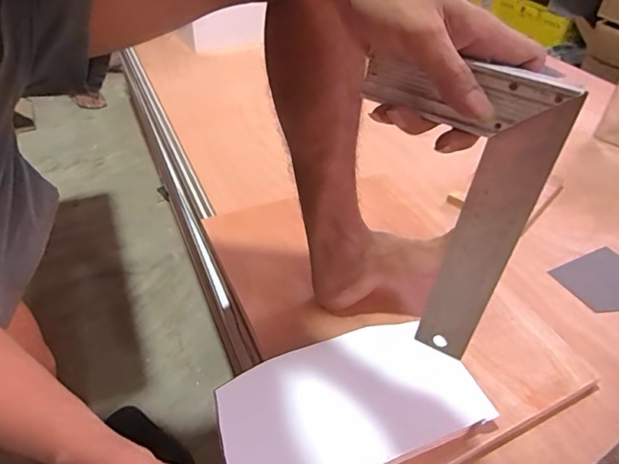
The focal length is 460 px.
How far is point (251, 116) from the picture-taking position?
43.33 inches

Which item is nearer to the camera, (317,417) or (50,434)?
(50,434)

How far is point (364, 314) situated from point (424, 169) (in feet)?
1.385

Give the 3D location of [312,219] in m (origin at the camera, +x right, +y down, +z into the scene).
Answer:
(0.004, -0.016, 0.572)

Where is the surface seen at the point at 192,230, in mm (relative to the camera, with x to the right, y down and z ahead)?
(-260, -4, 1037)

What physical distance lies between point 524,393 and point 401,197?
0.389 m

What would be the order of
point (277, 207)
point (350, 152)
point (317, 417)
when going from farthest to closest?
point (277, 207)
point (350, 152)
point (317, 417)

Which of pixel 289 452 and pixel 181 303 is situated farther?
pixel 181 303

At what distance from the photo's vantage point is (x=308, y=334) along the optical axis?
1.965 ft

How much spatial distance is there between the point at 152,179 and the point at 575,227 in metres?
1.370

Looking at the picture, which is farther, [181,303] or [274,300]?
[181,303]

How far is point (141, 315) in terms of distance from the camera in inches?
47.76

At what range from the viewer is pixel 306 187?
1.827 feet

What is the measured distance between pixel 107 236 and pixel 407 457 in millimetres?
1259

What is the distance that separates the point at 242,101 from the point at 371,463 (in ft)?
3.039

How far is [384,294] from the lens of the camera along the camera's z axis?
2.127 feet

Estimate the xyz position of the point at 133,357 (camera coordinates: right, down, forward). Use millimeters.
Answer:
(-416, 298, 1105)

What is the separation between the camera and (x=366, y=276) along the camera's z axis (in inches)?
23.28

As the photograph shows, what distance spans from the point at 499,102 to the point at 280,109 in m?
0.277

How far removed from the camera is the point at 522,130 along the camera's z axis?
0.296 meters

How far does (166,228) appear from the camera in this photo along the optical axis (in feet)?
4.844

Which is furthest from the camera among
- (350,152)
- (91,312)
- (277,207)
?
(91,312)

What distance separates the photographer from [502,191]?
0.321 meters
